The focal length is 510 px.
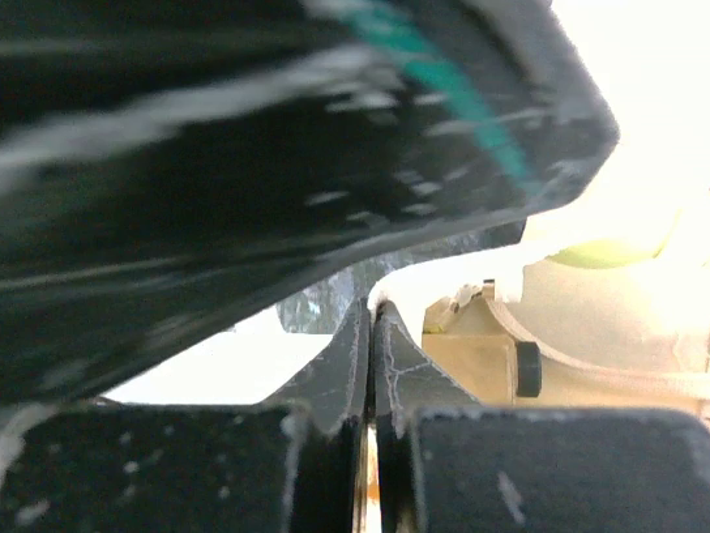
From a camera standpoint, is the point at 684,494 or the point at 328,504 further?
the point at 328,504

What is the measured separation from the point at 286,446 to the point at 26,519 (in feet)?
0.051

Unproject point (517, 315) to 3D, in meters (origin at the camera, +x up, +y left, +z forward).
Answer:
(-0.034, -0.115, 0.354)

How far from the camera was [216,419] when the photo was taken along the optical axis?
0.113 feet

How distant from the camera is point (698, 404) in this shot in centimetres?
30.3

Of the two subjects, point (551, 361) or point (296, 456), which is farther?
point (551, 361)

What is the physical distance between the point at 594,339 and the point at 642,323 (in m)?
0.033

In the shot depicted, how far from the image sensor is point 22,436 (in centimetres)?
3.5

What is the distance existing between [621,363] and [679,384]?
0.120 feet

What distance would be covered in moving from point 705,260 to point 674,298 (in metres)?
0.072

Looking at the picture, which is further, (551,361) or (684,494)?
(551,361)

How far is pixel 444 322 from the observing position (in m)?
0.328

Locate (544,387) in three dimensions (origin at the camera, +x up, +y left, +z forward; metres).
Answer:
(-0.083, -0.130, 0.344)

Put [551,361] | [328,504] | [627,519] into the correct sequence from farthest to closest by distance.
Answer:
1. [551,361]
2. [328,504]
3. [627,519]

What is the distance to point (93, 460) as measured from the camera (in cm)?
3.3

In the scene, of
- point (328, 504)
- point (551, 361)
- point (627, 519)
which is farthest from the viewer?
point (551, 361)

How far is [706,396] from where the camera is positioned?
0.299 metres

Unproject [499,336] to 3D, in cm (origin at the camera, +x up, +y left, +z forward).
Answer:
(-4.5, -9.4, 32.7)

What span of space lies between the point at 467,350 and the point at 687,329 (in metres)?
0.154

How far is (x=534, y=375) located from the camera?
0.317 metres

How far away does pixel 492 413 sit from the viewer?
34mm

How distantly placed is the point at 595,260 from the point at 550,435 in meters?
0.281

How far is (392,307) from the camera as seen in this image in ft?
0.418
